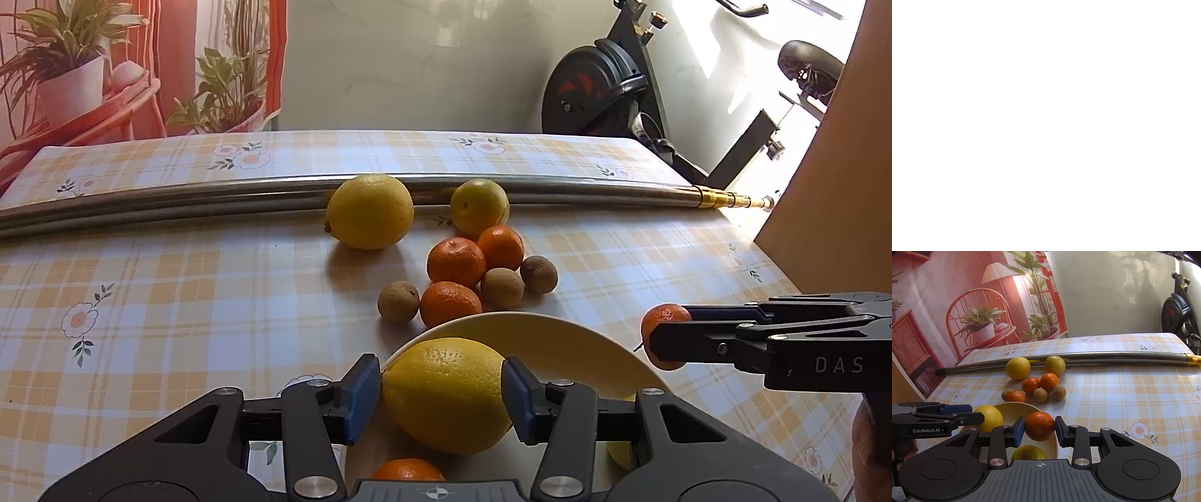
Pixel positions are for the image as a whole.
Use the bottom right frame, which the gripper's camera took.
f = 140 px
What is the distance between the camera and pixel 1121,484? It's 1.5 inches away.
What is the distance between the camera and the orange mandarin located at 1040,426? It's 4.8 inches away.
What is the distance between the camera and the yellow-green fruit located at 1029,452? It's 6.3 inches away.
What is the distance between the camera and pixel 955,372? It's 20.5 inches away.
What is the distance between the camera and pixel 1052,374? It's 11.2 inches away.
